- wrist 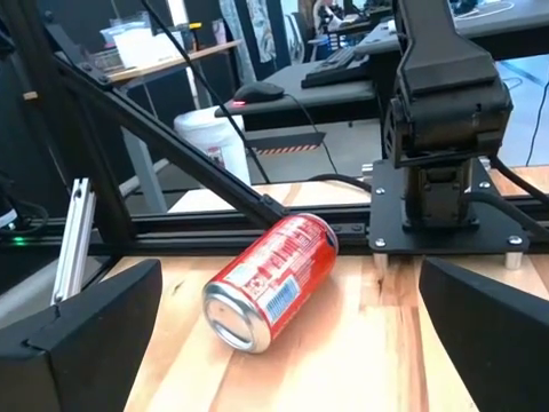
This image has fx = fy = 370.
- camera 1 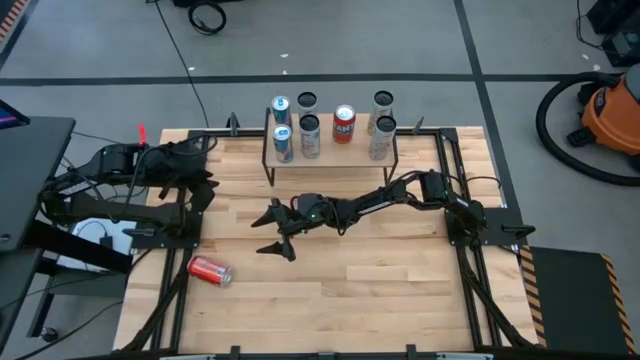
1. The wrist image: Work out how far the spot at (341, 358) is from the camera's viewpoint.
10 inches
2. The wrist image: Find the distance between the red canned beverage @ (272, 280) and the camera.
10 inches
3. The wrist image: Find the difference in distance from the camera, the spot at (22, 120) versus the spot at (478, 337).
74 inches
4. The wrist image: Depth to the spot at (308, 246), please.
12 inches
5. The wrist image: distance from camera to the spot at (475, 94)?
11 inches
